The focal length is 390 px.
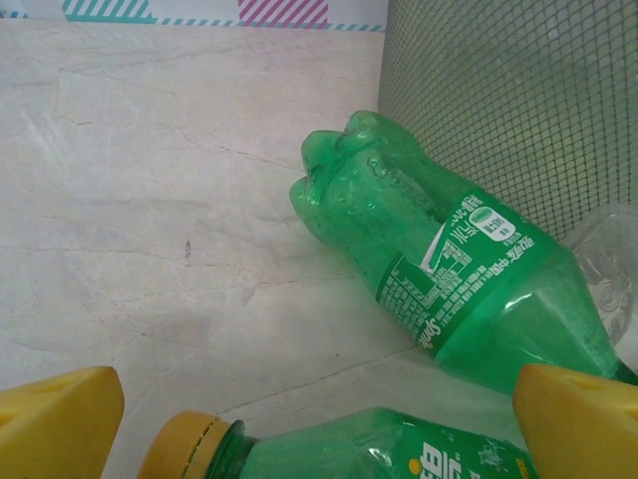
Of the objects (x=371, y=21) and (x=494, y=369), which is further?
(x=371, y=21)

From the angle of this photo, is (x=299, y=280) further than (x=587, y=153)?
Yes

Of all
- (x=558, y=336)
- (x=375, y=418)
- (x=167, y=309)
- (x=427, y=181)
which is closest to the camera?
(x=375, y=418)

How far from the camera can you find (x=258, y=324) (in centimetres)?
17.0

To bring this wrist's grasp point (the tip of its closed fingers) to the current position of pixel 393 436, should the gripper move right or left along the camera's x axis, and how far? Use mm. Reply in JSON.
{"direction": "right", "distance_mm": 18}

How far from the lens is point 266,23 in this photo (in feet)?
1.231

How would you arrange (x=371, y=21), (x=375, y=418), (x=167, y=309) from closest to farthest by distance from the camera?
(x=375, y=418), (x=167, y=309), (x=371, y=21)

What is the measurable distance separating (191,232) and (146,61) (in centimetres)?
19.4

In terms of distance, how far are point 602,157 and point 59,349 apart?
0.221m

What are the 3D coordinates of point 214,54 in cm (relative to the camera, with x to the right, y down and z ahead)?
(-8.2, -15.6, 32.5)

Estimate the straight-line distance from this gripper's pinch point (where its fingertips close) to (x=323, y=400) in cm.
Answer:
6.3

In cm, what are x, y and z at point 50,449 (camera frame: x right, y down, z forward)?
(-4.7, 3.7, 7.0)

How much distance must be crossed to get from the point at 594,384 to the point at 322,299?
0.113 m

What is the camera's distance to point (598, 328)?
0.401 ft

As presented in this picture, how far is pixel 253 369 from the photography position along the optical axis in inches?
6.17

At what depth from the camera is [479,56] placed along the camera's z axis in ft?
0.472

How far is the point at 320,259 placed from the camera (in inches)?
7.58

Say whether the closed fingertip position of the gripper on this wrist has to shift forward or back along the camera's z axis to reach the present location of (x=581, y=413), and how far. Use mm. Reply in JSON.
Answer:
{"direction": "back", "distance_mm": 21}

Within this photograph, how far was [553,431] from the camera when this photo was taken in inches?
3.12

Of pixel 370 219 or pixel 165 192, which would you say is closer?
pixel 370 219

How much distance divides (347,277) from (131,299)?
9.9 cm

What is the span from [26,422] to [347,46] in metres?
0.349

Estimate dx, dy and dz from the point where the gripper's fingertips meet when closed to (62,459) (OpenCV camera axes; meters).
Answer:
(-0.048, 0.006, -0.020)

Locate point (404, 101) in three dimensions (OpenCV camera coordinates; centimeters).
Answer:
(4.6, -7.1, 19.9)

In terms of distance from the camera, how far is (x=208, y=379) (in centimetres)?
15.4

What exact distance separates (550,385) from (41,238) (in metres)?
0.222

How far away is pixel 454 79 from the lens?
16.0 centimetres
